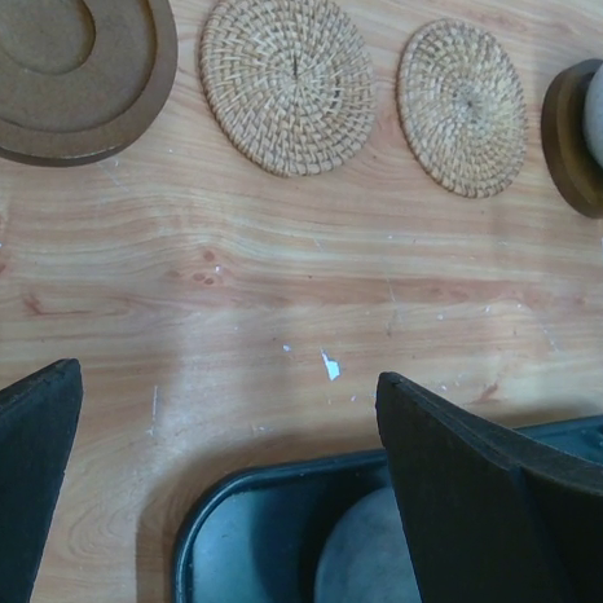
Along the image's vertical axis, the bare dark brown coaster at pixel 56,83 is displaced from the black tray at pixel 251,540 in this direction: up.
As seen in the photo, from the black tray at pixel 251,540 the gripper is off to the left.
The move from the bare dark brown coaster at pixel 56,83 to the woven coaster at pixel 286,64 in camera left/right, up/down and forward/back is 0.096 m right, 0.032 m up and 0.048 m forward.
